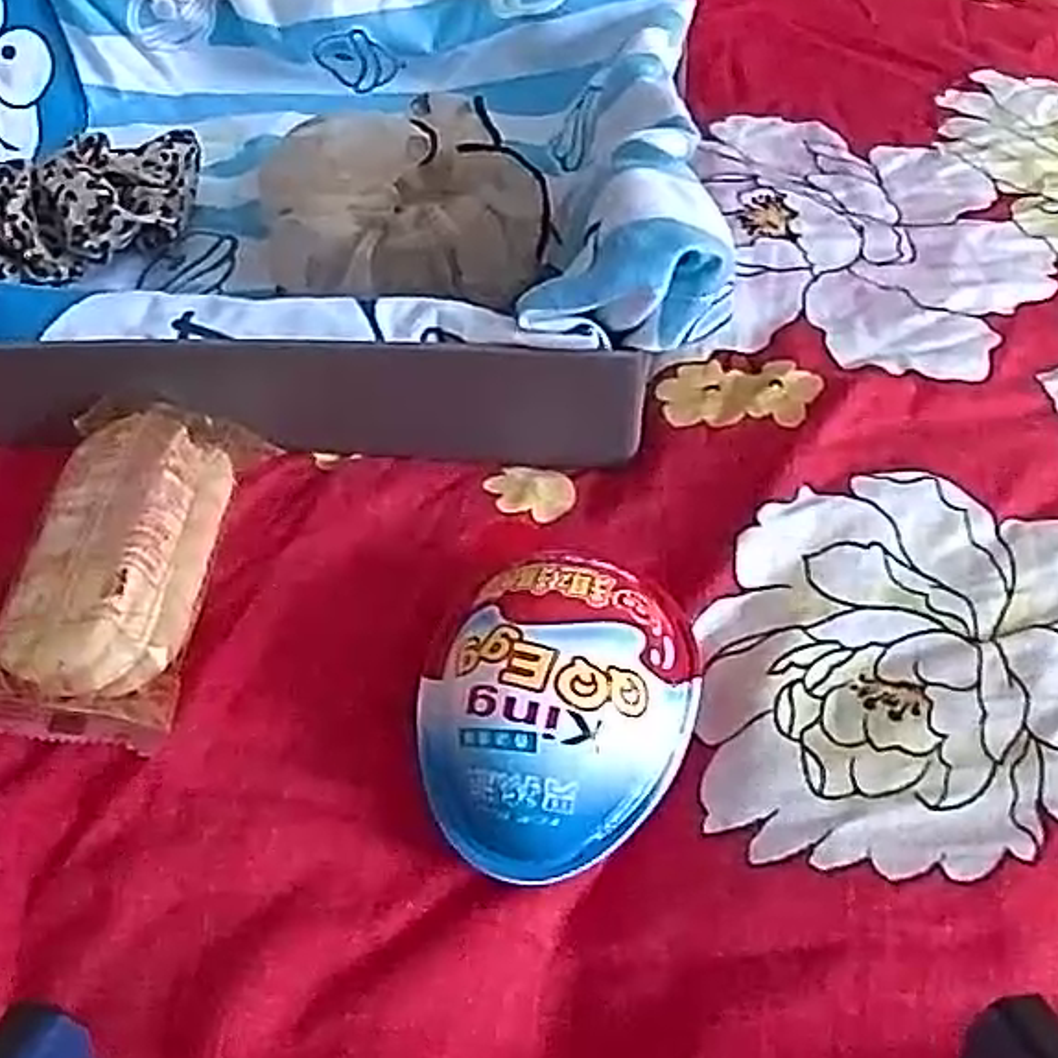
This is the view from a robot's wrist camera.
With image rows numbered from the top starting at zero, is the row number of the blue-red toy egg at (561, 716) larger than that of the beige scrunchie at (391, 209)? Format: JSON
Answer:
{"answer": "yes"}
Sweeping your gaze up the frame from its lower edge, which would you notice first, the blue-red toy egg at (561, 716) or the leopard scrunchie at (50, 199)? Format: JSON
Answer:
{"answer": "the blue-red toy egg"}
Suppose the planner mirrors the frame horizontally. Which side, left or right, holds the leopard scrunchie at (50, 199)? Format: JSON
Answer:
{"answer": "right"}
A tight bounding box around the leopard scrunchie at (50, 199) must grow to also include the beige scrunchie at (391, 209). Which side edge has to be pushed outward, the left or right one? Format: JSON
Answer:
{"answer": "right"}
